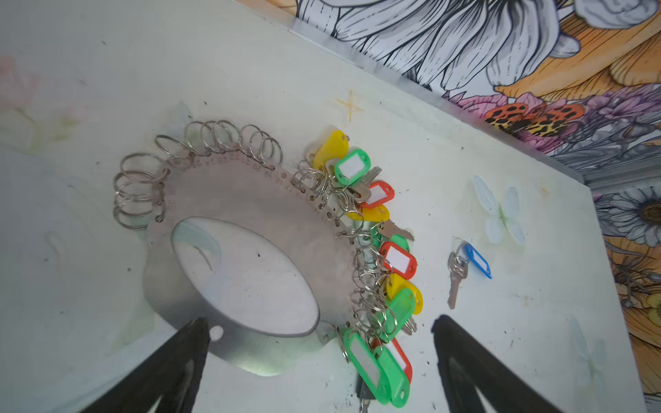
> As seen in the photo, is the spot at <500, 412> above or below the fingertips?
Below
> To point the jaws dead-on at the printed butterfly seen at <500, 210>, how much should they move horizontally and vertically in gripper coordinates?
0.245 meters to the right and 0.067 meters down
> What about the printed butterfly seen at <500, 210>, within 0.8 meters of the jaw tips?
Yes
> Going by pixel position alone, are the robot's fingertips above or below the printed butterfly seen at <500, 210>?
Below
